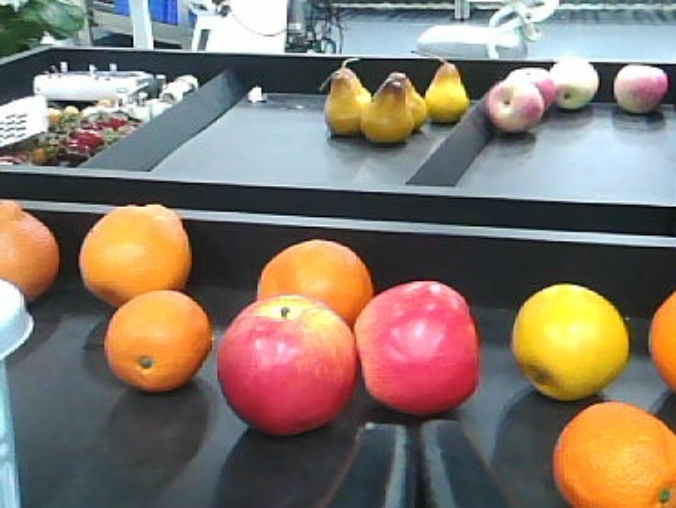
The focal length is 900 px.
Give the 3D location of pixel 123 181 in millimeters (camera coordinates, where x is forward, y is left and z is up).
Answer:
(965, 220, 74)

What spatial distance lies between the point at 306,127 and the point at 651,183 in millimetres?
540

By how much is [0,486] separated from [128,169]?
729 mm

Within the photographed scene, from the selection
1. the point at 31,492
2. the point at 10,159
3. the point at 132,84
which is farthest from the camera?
the point at 132,84

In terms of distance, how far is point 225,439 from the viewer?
62.0 centimetres

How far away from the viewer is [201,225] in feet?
2.754

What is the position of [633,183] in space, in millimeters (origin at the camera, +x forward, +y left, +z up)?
(1096, -366, 86)

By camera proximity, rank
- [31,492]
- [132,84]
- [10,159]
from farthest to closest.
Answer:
[132,84]
[10,159]
[31,492]

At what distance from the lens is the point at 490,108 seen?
1298 millimetres

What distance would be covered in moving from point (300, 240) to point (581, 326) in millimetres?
295

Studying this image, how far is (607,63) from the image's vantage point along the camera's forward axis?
1448 millimetres

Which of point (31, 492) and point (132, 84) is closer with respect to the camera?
point (31, 492)

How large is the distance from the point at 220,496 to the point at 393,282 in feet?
1.003

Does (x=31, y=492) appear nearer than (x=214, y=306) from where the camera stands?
Yes

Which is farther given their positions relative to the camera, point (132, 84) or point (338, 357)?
point (132, 84)

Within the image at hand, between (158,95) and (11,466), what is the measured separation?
1.132 metres

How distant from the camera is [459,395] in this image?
0.603 meters

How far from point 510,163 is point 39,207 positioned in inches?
23.61

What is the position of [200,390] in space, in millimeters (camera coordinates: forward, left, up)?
(684, 101, -102)

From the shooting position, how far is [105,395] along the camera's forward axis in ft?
2.248

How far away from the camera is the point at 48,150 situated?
1229 mm

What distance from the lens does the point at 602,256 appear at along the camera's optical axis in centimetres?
75.1

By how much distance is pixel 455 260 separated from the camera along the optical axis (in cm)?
78.9
